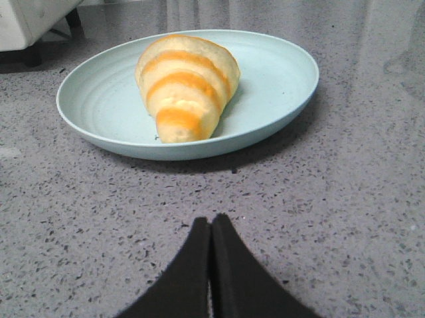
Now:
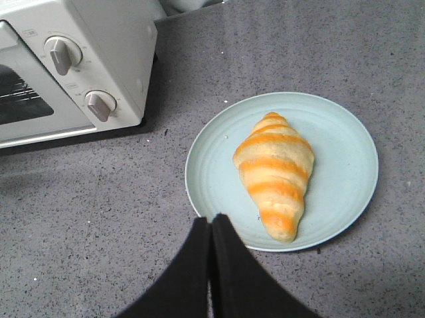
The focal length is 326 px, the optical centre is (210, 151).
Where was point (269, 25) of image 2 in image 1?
[210, 10]
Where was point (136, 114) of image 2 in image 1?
[22, 30]
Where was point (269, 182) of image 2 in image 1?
[173, 75]
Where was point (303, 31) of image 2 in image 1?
[243, 13]
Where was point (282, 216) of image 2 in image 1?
[185, 114]
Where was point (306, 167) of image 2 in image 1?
[228, 74]
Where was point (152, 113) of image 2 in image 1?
[52, 57]
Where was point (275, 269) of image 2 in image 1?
[165, 190]
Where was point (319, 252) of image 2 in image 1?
[235, 172]
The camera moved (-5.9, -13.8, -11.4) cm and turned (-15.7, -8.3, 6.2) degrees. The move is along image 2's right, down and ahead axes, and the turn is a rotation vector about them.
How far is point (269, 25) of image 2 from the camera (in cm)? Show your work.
Same point in image 1: (210, 10)
Lens distortion: small
With the camera's turn undone = (210, 10) rotated by (15.7, 8.3, -6.2) degrees = (238, -117)
Disparity in y = -117 − 25 = -142 px
Pixels from centre = -117 − 151 = -268 px
Depth = (focal length × move down − pixels from centre × move ahead) ÷ disparity = (326 × (-13.8) − (-268) × (-11.4)) ÷ (-142) = (-4498.8 − 3055.2) ÷ (-142) = -7554 ÷ (-142) = 53.2 cm
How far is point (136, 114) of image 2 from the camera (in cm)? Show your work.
Same point in image 1: (22, 30)
Lens distortion: small
With the camera's turn undone = (22, 30) rotated by (15.7, 8.3, -6.2) degrees = (42, -50)
Disparity in y = -50 − 114 = -164 px
Pixels from centre = -50 − 151 = -201 px
Depth = (focal length × move down − pixels from centre × move ahead) ÷ disparity = (326 × (-13.8) − (-201) × (-11.4)) ÷ (-164) = (-4498.8 − 2291.4) ÷ (-164) = -6790.2 ÷ (-164) = 41.4 cm
